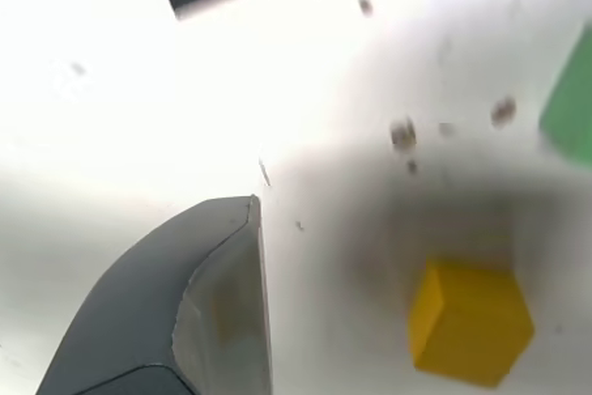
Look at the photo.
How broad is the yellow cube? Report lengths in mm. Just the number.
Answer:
56
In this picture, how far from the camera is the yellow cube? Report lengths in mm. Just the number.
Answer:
221
